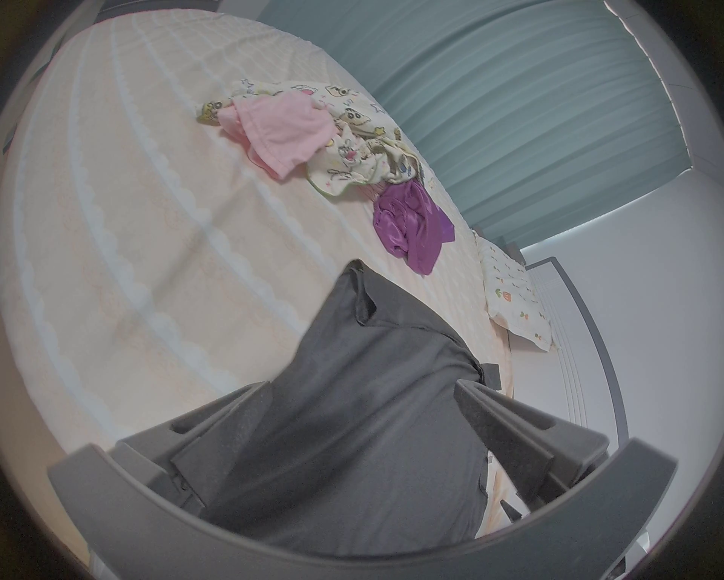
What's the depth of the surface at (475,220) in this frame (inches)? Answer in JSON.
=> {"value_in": 54.2}
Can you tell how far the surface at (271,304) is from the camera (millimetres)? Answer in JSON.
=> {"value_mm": 161}
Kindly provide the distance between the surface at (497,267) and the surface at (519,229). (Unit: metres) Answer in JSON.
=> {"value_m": 0.793}
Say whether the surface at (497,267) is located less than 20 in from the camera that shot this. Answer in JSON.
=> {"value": false}
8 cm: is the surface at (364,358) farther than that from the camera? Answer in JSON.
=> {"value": true}
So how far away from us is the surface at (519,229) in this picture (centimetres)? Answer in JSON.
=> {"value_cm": 125.9}
